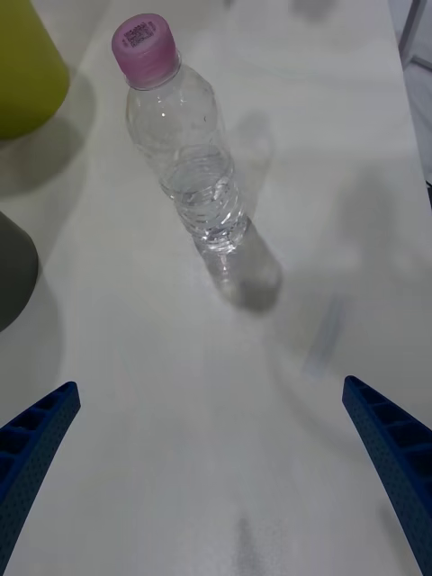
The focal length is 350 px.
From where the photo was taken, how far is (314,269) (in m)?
0.345

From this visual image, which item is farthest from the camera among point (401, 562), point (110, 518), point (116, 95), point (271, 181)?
point (116, 95)

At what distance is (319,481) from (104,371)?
8.83 inches

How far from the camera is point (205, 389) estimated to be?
334 mm

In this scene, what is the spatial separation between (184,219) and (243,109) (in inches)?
7.55

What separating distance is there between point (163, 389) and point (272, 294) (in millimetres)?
140

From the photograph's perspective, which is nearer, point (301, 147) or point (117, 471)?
point (117, 471)

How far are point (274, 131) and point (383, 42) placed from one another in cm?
16.6

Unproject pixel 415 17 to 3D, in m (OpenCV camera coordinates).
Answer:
(0.544, -0.739, 0.953)

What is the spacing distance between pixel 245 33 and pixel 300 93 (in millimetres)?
127

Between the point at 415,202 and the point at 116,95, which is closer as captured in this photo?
the point at 415,202

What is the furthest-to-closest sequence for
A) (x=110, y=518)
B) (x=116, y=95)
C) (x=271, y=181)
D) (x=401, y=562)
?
(x=116, y=95)
(x=271, y=181)
(x=110, y=518)
(x=401, y=562)

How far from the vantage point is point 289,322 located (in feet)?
1.101

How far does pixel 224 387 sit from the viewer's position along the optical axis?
13.03 inches

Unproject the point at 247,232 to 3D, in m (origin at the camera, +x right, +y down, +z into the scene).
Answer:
(0.034, -0.060, 0.373)

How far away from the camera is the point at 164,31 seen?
17.9 centimetres

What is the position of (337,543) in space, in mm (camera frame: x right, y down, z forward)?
(97, 200, 277)

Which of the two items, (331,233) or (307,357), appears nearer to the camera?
(307,357)

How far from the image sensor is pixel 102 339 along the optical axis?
0.372 meters

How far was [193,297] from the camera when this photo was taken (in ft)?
1.193

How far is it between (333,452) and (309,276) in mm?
157

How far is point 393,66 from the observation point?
39.3cm

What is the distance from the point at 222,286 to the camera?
0.361 meters
